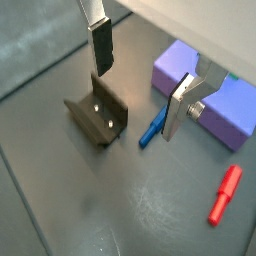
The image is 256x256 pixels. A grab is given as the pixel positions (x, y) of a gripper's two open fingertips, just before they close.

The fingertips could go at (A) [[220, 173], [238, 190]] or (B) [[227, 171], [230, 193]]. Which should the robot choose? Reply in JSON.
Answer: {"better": "A", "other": "too_narrow"}

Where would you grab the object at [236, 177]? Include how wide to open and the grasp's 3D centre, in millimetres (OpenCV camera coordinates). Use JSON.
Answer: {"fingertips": [[212, 185], [234, 206]], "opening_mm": 43, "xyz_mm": [183, 95, 289]}

